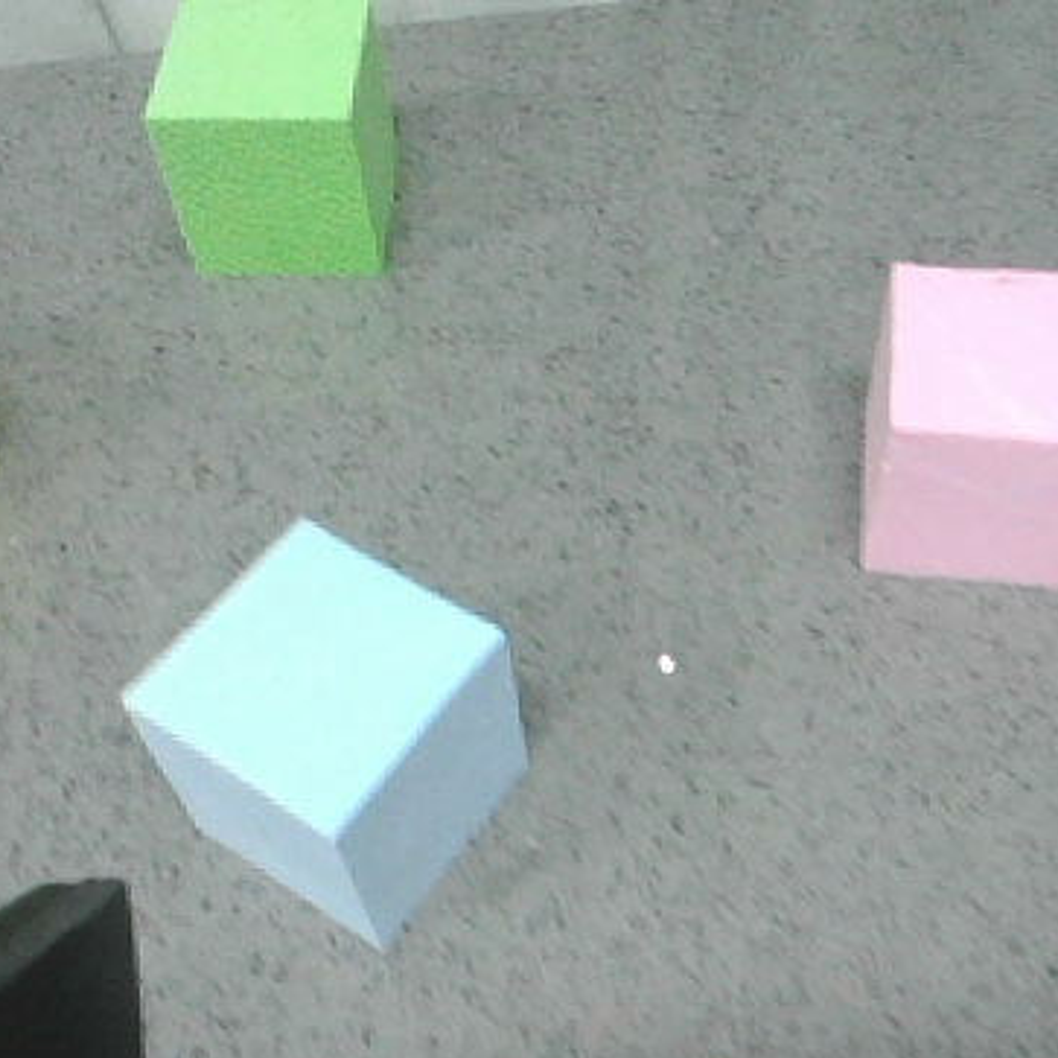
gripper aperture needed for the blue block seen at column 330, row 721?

3.3 inches.

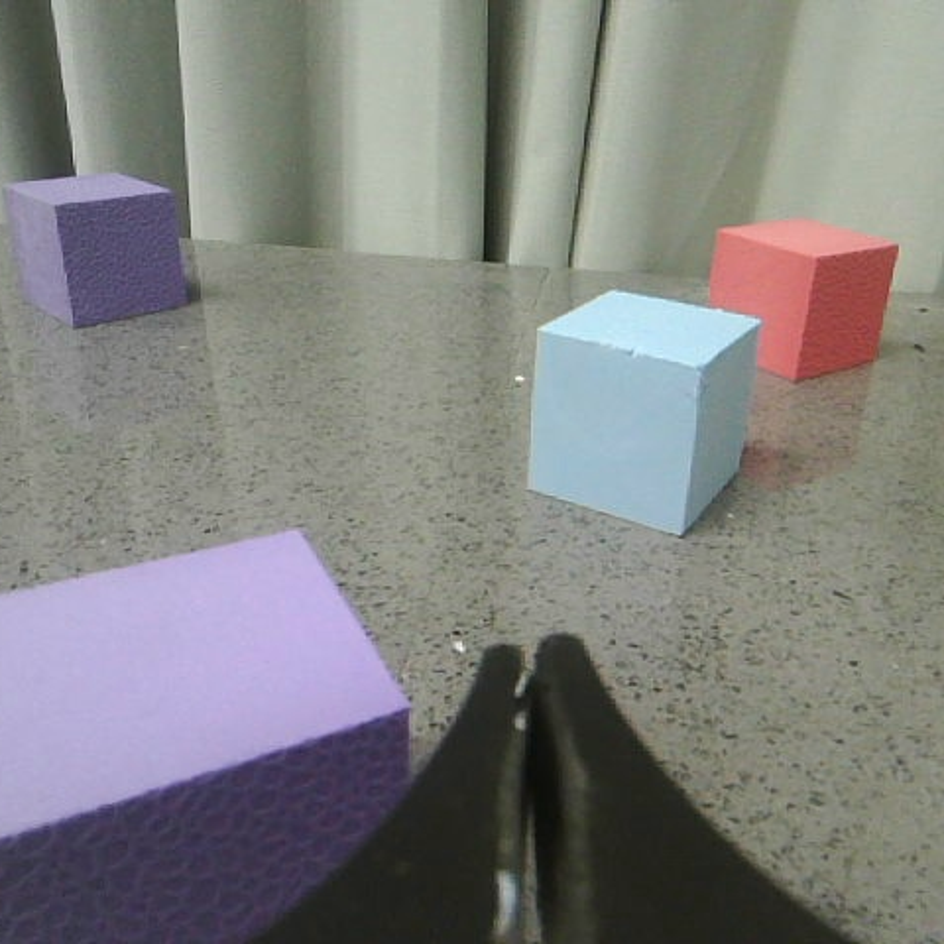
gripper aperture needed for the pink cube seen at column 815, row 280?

3.3 inches.

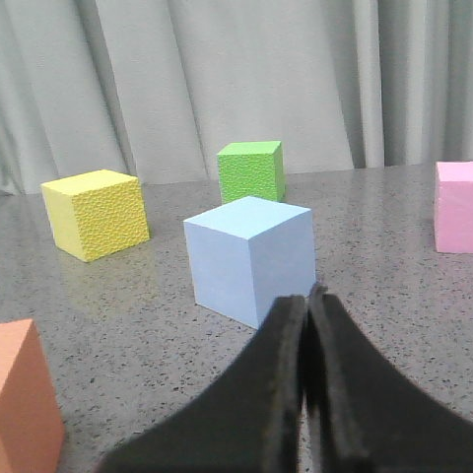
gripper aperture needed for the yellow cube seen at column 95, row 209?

3.3 inches.

